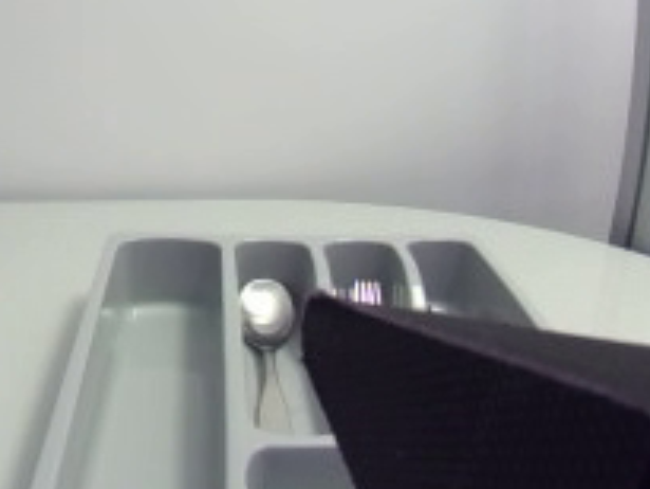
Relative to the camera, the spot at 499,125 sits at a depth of 91.4 cm.
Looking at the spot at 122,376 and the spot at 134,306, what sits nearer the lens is the spot at 122,376.
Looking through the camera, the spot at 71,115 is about 75.1 cm away.
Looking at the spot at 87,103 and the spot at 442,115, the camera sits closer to the spot at 87,103.
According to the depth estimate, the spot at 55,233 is 66.4 cm from the camera.
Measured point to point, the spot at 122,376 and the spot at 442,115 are 57.4 cm apart.
